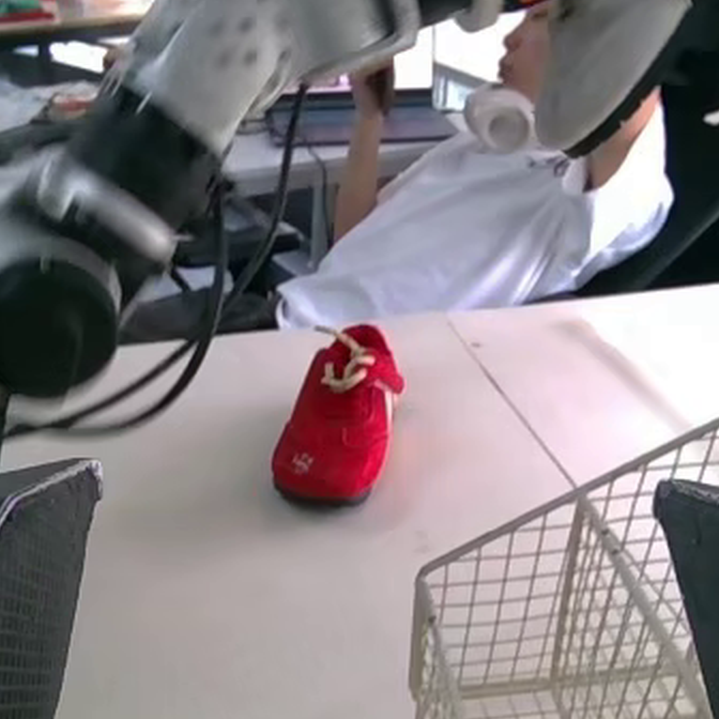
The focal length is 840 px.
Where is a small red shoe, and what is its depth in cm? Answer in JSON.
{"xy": [337, 435], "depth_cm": 55.0}
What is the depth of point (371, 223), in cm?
112.3
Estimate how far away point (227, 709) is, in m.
0.422
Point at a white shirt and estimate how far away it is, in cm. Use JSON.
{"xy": [480, 227], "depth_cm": 105.5}
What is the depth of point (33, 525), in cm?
8.1
